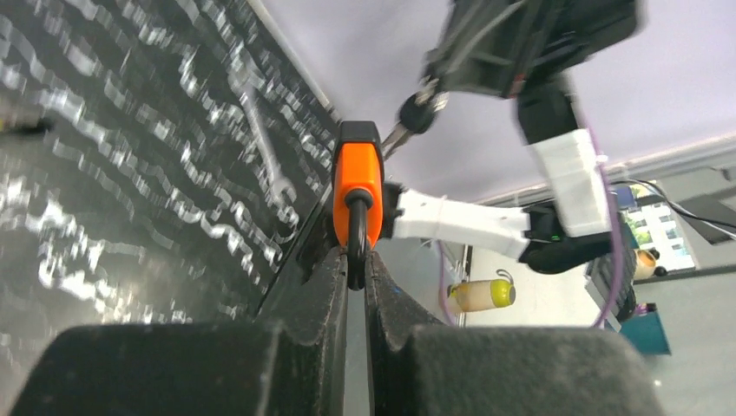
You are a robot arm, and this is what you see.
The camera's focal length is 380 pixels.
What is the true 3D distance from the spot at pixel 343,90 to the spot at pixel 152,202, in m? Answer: 0.483 metres
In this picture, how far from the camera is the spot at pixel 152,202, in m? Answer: 0.422 metres
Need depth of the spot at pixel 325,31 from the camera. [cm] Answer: 70.6 centimetres
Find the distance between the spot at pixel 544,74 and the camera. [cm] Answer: 35.0 centimetres
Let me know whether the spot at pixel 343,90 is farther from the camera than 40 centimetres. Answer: Yes
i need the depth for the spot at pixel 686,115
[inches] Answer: 25.4 inches
